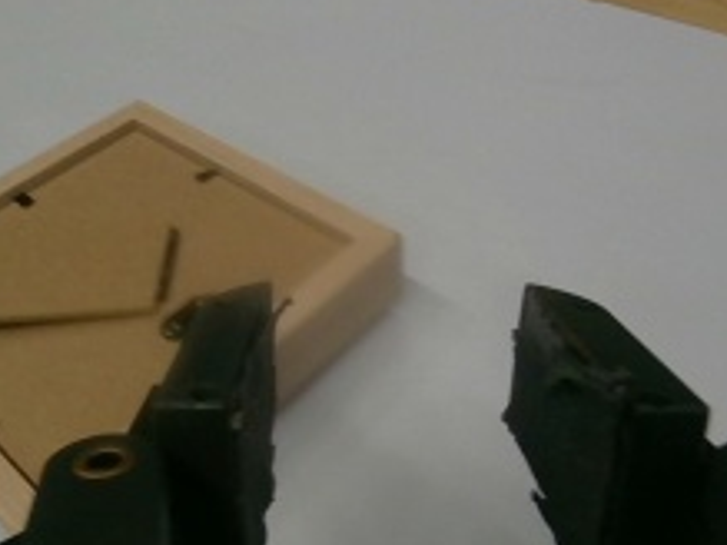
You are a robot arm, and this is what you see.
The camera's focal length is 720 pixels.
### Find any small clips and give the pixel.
column 21, row 204

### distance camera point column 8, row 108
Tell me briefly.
0.317 m, roughly.

